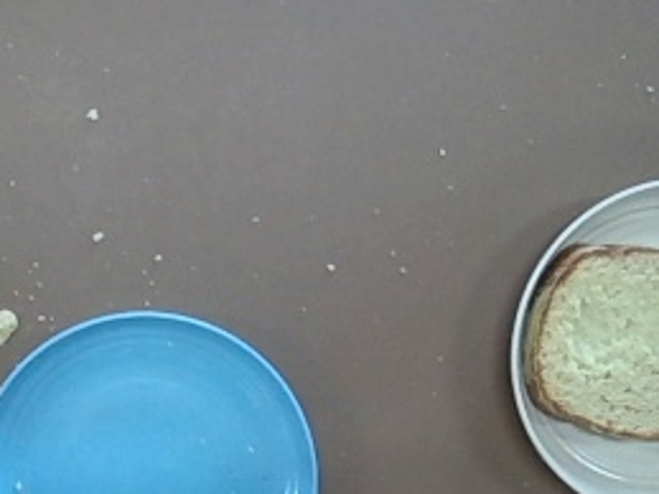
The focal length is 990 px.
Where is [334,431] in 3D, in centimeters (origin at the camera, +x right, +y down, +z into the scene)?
(0.3, 11.0, 59.0)

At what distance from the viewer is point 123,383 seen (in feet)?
1.831

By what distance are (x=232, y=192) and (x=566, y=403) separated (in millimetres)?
228

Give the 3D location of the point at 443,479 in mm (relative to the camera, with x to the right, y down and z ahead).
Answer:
(68, 141, 603)

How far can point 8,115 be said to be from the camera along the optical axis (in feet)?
1.828

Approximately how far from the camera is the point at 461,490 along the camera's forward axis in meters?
0.605

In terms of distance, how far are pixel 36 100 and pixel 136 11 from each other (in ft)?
0.248

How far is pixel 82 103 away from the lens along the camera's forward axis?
0.566m

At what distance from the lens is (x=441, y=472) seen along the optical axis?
0.603 meters

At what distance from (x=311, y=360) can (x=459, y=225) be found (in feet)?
0.383

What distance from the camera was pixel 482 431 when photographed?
60.8 cm

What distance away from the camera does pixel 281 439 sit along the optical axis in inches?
22.45

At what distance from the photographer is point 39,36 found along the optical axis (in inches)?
22.13

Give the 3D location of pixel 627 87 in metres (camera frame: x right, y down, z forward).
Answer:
(0.168, -0.089, 0.629)

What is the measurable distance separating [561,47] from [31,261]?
0.330m

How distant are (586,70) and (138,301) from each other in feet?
0.959

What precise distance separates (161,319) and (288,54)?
0.554 feet

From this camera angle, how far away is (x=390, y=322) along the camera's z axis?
59.8 cm
